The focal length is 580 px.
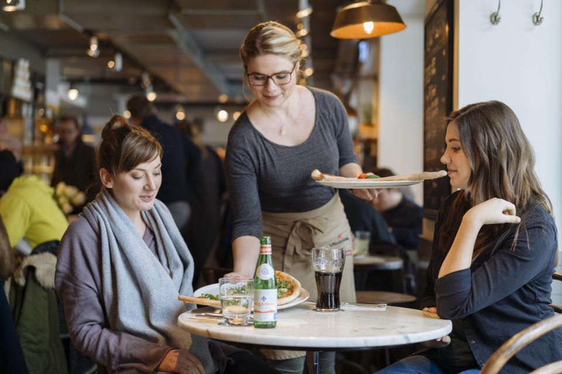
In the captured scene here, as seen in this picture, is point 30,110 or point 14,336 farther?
point 30,110

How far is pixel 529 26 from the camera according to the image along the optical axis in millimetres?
2582

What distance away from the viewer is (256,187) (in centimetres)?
236

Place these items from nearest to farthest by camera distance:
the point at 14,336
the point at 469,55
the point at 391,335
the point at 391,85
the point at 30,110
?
1. the point at 391,335
2. the point at 14,336
3. the point at 469,55
4. the point at 391,85
5. the point at 30,110

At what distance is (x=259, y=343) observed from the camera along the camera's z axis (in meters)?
1.46

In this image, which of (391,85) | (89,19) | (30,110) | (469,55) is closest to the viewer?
(469,55)

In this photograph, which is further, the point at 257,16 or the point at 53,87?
the point at 53,87

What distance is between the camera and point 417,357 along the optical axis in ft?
6.13

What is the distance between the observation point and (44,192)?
3.46 m

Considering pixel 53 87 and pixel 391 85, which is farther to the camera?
pixel 53 87

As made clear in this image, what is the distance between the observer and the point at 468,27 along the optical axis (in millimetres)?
2645

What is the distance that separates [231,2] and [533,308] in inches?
240

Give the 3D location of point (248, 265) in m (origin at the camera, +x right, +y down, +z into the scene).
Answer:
(-0.12, 0.30, 2.21)

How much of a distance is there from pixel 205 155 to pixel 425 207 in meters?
3.04

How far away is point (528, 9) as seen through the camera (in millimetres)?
2580

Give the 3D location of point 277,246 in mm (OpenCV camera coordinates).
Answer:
(-13, 249, 2416)

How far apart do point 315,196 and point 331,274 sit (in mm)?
568

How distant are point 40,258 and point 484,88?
7.19 feet

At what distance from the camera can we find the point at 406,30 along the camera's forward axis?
6.42m

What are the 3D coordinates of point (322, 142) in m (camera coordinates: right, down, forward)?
(0.17, -0.18, 2.37)

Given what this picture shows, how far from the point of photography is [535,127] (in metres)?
2.59

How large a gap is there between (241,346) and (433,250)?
111 cm

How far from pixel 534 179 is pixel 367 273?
8.91 ft
